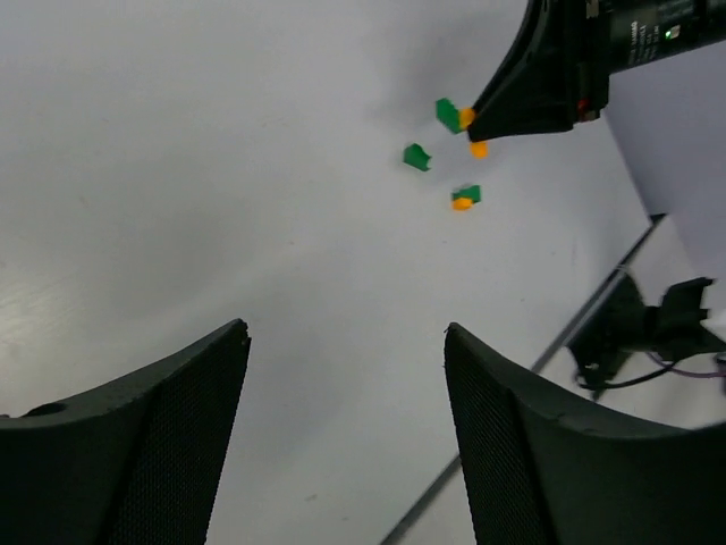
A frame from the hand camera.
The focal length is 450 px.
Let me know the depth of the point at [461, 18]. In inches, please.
Around 22.1 inches
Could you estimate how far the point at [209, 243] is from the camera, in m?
Around 0.364 meters
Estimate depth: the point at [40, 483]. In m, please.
Around 0.062 meters
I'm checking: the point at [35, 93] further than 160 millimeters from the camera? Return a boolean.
True
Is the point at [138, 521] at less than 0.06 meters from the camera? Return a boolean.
False
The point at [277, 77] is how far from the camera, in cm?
Around 41.4 centimeters
